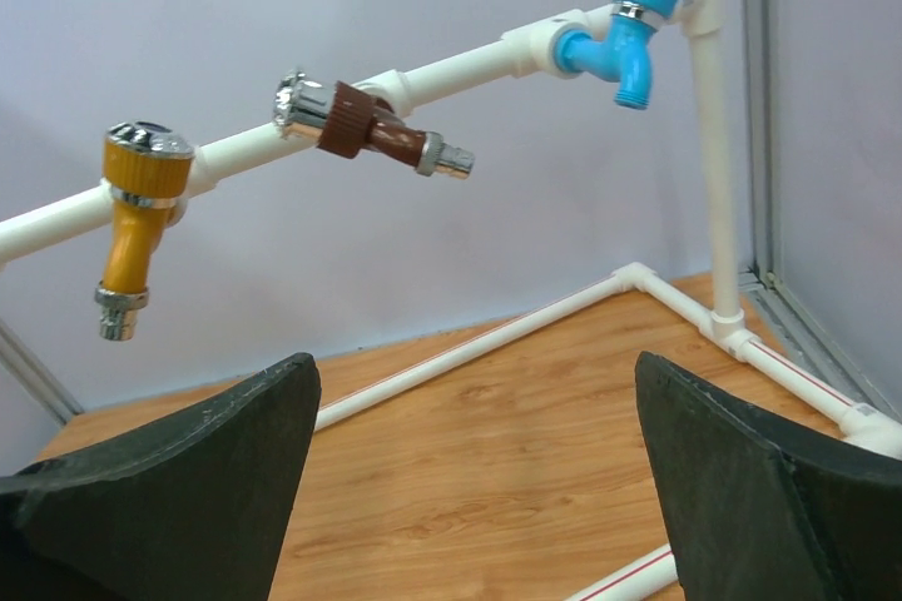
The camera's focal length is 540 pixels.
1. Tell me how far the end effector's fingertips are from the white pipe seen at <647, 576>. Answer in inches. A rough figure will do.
14 inches away.
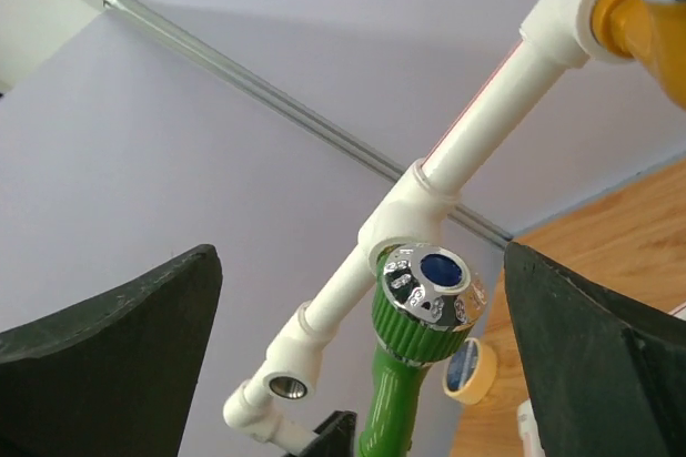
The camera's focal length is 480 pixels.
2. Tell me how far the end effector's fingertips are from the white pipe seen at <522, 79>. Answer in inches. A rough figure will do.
5 inches away.
